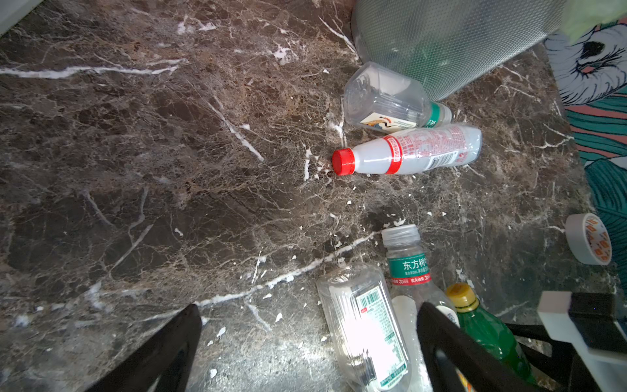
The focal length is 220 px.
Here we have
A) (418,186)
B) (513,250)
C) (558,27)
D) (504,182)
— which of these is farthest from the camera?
(504,182)

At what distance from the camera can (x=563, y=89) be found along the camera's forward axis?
0.594 metres

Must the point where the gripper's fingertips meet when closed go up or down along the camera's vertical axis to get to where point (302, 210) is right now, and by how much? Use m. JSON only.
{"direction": "up", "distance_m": 0.028}

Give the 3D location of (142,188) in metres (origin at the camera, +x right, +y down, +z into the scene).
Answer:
(-0.156, 0.000, 0.208)

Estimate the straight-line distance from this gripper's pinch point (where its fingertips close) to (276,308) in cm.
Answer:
14.9

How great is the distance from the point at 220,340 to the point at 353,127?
0.907 feet

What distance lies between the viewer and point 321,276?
24.2 cm

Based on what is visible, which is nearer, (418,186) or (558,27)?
(558,27)

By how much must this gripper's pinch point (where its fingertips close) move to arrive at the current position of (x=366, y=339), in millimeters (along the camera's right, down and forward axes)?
(52, 70, 95)

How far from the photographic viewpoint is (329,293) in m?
0.206

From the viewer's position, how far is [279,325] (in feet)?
0.733

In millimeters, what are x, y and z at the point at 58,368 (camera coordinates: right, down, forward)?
(-187, 127, 166)

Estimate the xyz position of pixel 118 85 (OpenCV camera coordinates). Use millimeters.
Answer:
(-188, -97, 219)

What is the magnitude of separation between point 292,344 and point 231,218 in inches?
5.34

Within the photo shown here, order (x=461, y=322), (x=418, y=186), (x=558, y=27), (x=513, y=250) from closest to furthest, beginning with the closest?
(x=558, y=27) → (x=461, y=322) → (x=418, y=186) → (x=513, y=250)

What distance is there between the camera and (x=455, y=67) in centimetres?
27.6

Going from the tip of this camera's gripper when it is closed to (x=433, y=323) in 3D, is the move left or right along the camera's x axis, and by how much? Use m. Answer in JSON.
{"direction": "right", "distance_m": 0.049}

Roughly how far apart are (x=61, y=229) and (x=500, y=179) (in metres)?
0.594

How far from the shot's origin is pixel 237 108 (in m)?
0.256

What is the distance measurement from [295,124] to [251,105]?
0.056 metres

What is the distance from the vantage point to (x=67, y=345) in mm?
170

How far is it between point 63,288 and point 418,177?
403mm

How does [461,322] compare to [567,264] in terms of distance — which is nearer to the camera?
[461,322]

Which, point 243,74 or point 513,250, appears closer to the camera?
point 243,74

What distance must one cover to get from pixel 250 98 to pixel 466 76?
0.932ft

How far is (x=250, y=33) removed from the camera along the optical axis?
0.926 ft

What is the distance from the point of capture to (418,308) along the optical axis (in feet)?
0.734
